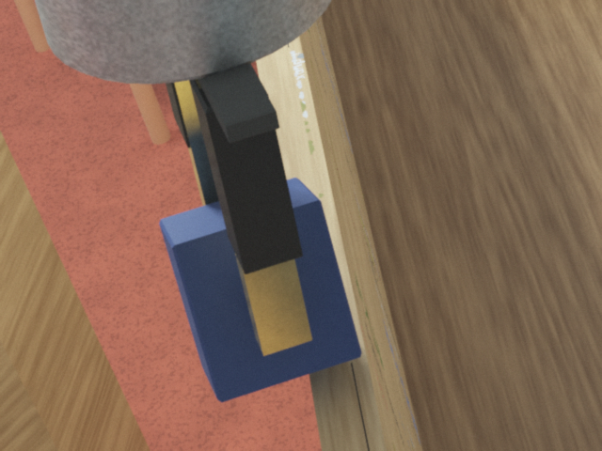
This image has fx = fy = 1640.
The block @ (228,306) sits 50.8 cm from the camera.
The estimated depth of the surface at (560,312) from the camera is 85.9 cm.
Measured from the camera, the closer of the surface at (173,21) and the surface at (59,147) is the surface at (173,21).
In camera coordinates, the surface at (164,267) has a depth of 212.3 cm.
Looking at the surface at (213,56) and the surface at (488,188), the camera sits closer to the surface at (213,56).
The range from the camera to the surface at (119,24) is 42.4 cm.
